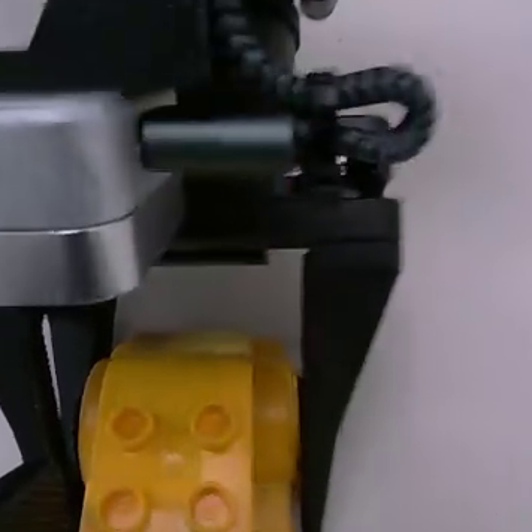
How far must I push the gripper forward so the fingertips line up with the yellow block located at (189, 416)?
25 millimetres

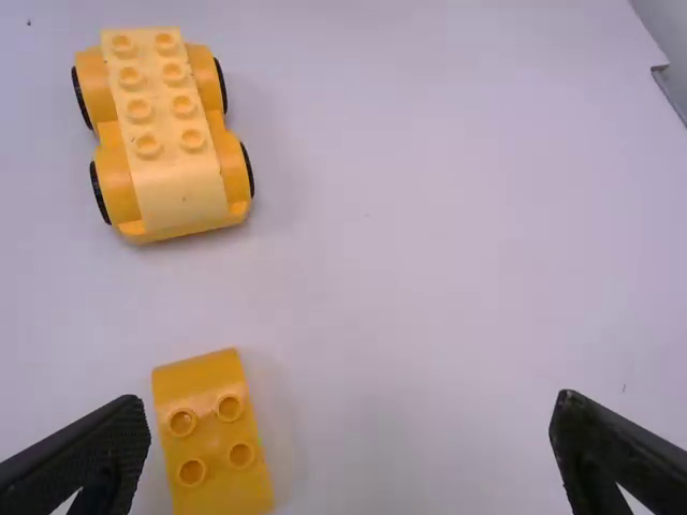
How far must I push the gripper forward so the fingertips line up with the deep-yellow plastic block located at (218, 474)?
23 millimetres

